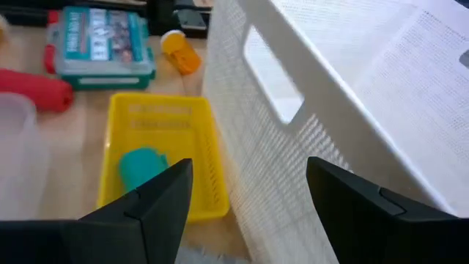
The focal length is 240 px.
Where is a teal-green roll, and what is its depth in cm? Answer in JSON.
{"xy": [141, 168], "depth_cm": 24.0}
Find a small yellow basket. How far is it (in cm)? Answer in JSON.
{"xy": [194, 136], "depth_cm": 32.5}
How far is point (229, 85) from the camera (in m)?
0.244
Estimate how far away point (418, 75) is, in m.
0.384
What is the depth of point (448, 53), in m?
0.350
